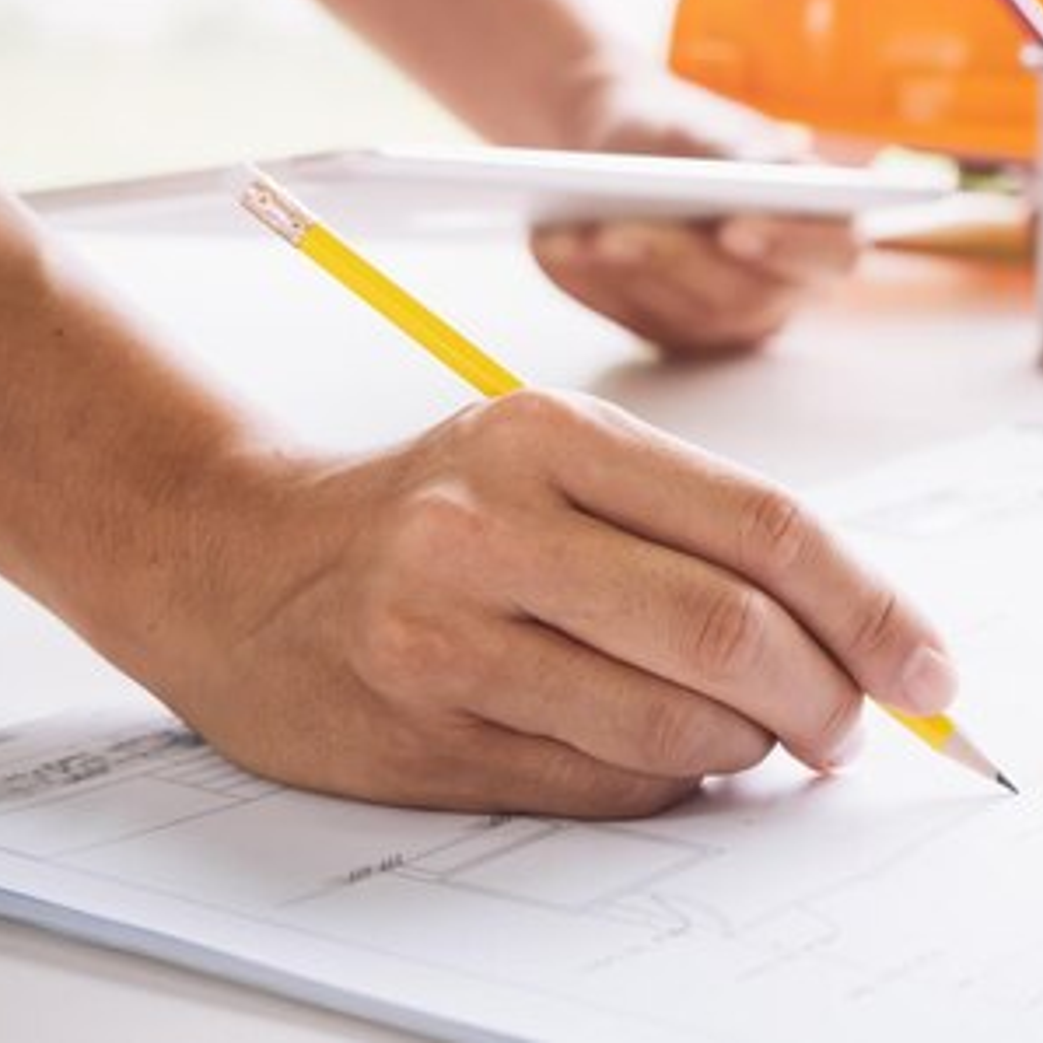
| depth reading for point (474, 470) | 0.82 m |
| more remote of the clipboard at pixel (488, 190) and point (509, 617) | the clipboard at pixel (488, 190) |
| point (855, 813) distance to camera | 0.81 m |
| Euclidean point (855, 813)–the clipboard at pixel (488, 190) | 0.30 m |
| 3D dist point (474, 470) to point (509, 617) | 0.03 m |
